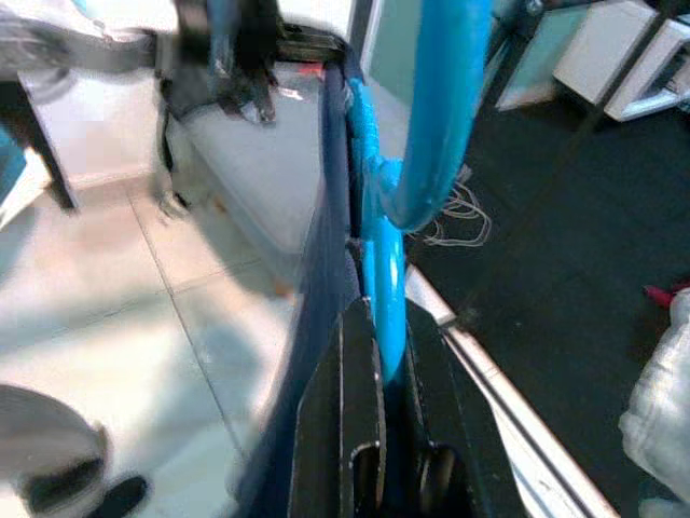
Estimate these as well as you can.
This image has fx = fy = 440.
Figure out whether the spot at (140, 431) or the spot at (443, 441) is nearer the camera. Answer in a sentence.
That would be the spot at (443, 441).

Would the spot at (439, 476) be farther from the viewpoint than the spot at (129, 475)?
Nope.

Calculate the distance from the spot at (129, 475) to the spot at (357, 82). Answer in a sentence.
I get 931 millimetres.

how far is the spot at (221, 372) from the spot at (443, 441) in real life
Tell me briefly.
Roughly 993 millimetres.

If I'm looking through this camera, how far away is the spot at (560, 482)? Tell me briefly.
918 millimetres or so.

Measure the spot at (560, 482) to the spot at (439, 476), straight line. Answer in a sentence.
I'd say 1071 millimetres.

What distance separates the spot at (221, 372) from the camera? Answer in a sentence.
The camera is 981 millimetres from the spot at (221, 372).

